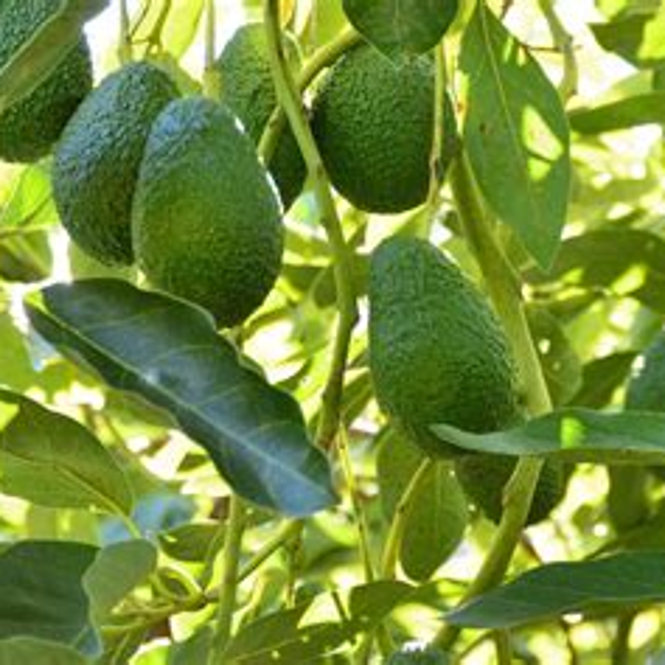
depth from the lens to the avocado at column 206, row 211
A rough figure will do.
5 ft

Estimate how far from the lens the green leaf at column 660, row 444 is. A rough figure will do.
5 ft

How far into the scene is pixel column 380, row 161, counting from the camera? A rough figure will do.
5 ft

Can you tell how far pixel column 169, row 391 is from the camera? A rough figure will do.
5 ft

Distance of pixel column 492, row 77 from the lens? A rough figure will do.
5 ft

